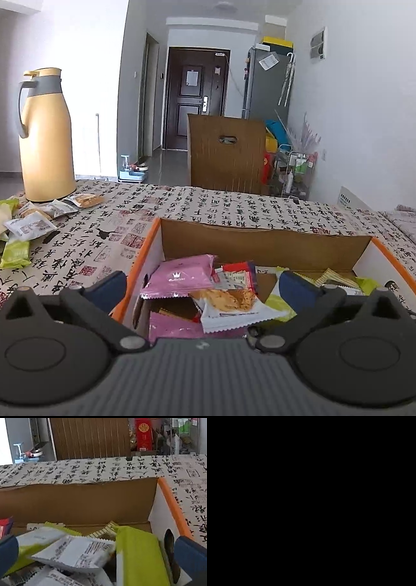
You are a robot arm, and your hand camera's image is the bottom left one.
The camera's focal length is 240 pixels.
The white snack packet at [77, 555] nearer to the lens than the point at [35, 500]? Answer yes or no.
yes
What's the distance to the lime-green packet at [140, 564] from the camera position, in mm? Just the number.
188
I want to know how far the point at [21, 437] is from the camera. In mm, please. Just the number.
2949
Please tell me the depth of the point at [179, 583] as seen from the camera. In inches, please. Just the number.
7.1
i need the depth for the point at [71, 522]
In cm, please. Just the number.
33.2
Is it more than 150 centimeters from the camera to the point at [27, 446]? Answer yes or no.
yes
